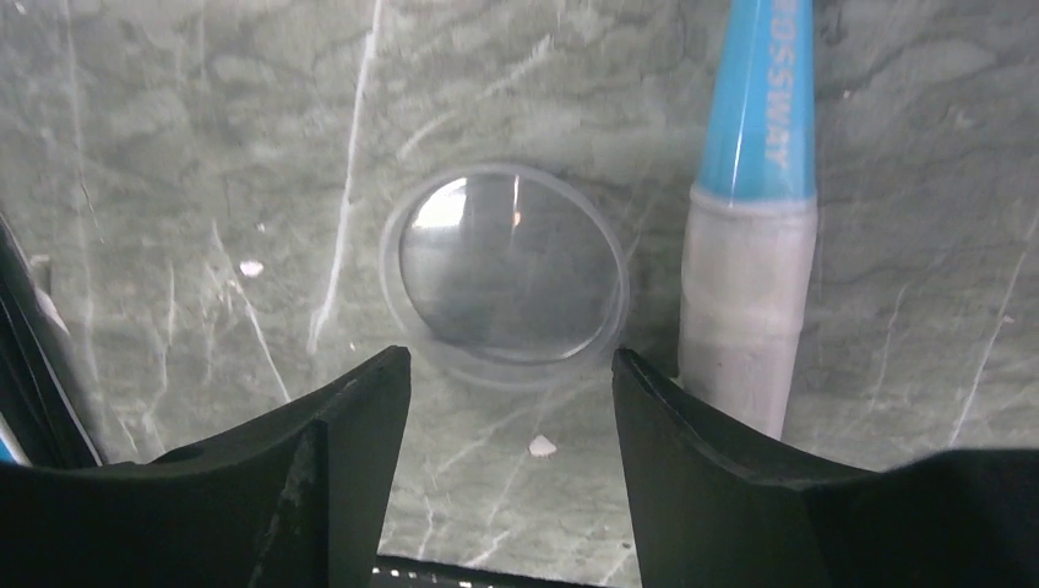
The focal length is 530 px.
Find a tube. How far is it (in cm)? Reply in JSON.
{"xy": [748, 251], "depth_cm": 10.4}
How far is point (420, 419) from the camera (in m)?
0.179
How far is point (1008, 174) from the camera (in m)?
0.112
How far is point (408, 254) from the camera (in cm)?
14.8
